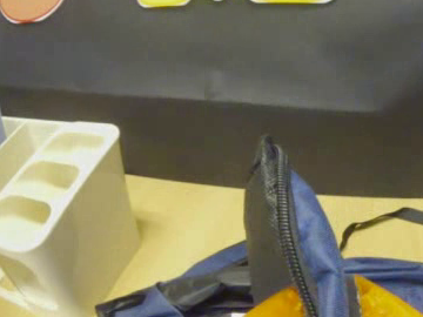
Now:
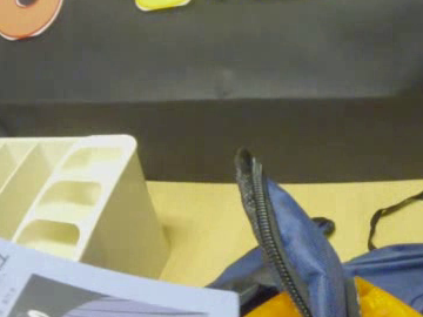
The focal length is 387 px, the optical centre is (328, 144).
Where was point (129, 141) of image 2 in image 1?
[113, 131]
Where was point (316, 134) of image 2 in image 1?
[297, 143]
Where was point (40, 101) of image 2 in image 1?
[35, 87]
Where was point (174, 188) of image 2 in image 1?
[152, 183]
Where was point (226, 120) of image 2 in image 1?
[210, 122]
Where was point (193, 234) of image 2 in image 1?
[164, 229]
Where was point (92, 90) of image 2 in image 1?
[85, 81]
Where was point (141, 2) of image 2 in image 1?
out of view
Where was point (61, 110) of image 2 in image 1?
[54, 98]
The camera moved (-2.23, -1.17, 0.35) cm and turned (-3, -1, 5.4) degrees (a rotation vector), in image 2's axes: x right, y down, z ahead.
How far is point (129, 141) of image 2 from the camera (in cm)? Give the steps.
Same point in image 1: (113, 131)
Lens distortion: too large to triangulate
Depth by eye ≈ 43.6 cm
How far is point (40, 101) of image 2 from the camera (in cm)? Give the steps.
Same point in image 1: (35, 87)
Lens distortion: too large to triangulate
Depth by eye ≈ 66.3 cm
